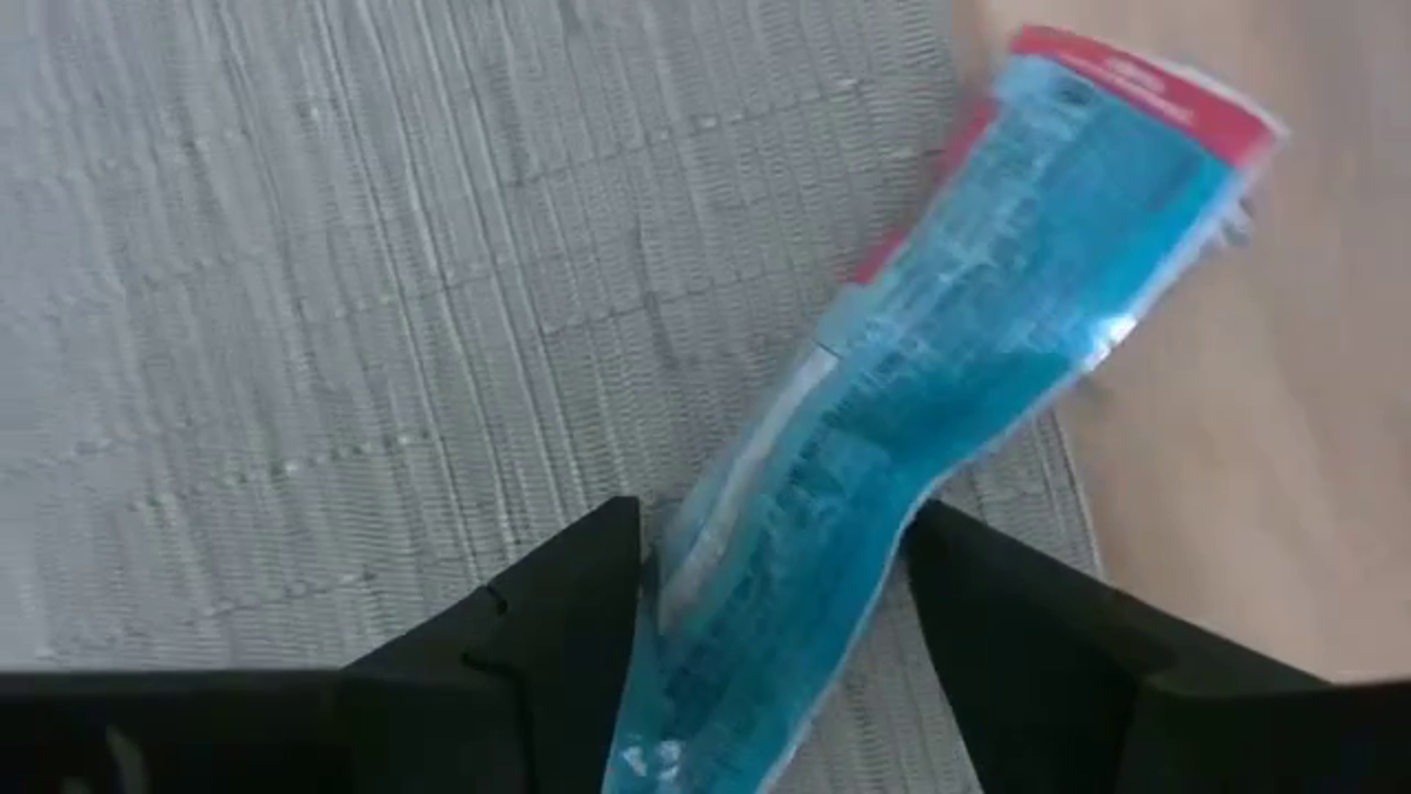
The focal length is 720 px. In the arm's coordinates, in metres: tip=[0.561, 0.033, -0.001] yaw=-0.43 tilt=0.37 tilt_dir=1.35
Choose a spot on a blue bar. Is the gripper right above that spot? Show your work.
Blue bar: at (927, 420)
Where the gripper would land: (779, 523)
Error right in the picture ≈ 0.020 m
Error up in the picture ≈ 0.017 m
Picture right, in the arm's axes = (cos(yaw), sin(yaw)) = (cos(-0.43), sin(-0.43)) = (0.909, -0.417)
Picture up, in the arm's axes = (-sin(yaw), cos(yaw)) = (0.417, 0.909)
Move = error right × picture right + error up × picture up = 0.020 × (0.909, -0.417) + 0.017 × (0.417, 0.909) = (0.025, 0.007) m
New position = tip + move = (0.561, 0.033) + (0.025, 0.007) = (0.586, 0.040) m
Distance to move = √(0.025² + 0.007²) = 0.026 m
Lined up (within 0.02 m)? 0.026 ≥ 0.02, so no
